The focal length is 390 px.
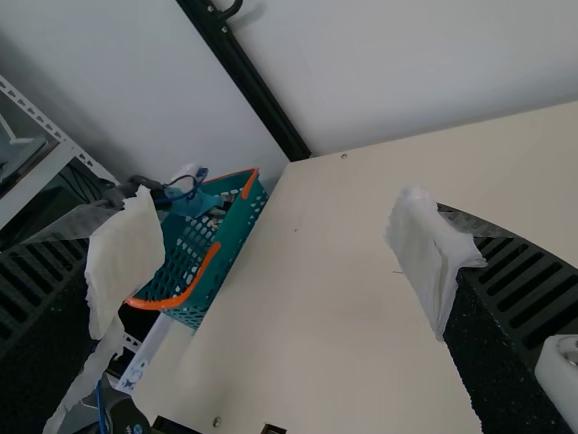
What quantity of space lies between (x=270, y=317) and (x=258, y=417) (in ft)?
0.524

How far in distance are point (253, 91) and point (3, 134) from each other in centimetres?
88.4

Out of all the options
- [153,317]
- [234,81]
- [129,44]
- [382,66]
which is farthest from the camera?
[153,317]

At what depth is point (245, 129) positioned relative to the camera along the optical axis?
102.1 cm

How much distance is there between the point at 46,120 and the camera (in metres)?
1.174

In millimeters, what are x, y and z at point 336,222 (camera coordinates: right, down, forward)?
(88, 10, 723)

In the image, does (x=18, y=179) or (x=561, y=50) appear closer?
(x=561, y=50)

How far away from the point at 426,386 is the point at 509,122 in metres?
0.458

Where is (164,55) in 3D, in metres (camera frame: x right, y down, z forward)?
(-0.297, -0.385, 0.935)

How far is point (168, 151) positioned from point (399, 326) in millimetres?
968

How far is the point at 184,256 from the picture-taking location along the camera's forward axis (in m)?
0.997

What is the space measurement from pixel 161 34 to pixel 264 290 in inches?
24.63

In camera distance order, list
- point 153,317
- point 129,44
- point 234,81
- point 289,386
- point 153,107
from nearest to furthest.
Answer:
point 289,386 < point 234,81 < point 129,44 < point 153,107 < point 153,317

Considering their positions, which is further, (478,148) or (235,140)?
(235,140)

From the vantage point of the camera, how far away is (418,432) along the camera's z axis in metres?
0.416

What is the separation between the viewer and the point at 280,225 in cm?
82.0

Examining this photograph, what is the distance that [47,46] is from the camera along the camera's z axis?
3.567 feet

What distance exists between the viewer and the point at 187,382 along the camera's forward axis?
0.663 meters

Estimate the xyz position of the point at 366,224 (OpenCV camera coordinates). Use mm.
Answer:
(134, 13, 676)

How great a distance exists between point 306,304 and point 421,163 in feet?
1.059

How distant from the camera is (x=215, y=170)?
1222 mm

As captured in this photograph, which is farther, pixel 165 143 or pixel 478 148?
pixel 165 143

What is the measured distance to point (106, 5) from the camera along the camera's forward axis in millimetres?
889
